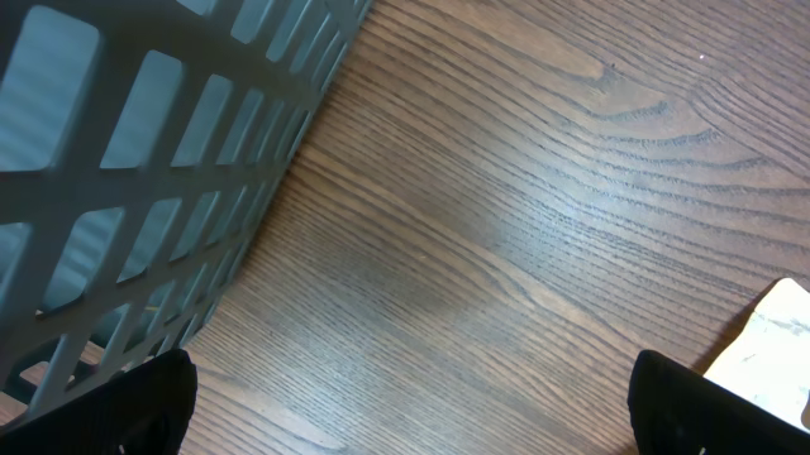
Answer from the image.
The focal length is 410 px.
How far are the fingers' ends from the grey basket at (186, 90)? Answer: About 0.084 meters straight-line.
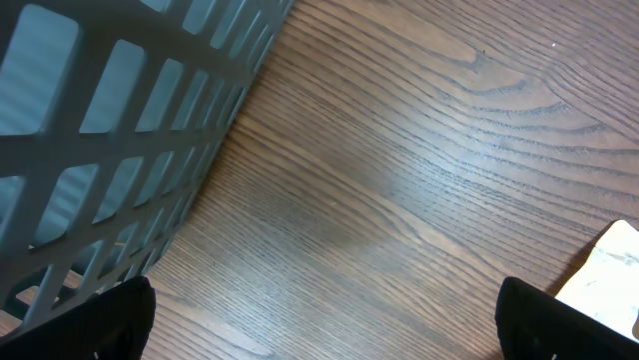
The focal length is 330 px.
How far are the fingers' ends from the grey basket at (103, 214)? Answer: About 0.088 meters straight-line.
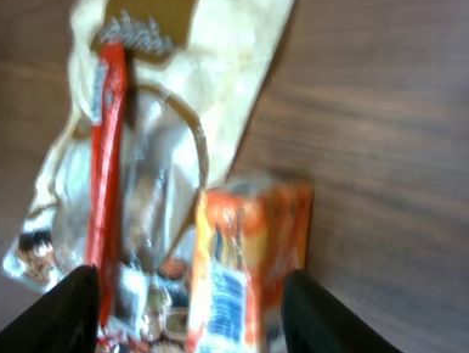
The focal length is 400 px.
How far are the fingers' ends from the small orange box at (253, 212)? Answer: About 0.046 meters straight-line.
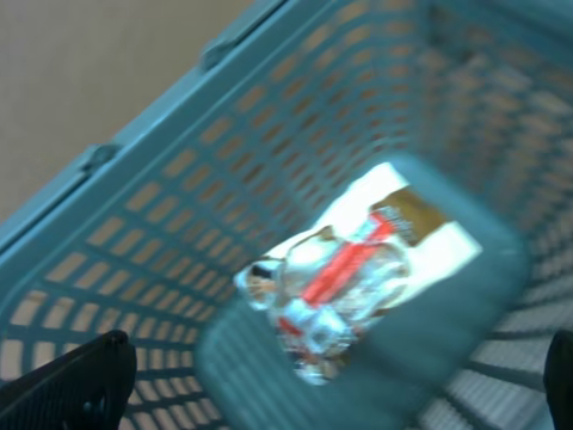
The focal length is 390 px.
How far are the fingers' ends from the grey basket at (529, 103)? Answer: About 0.270 meters straight-line.
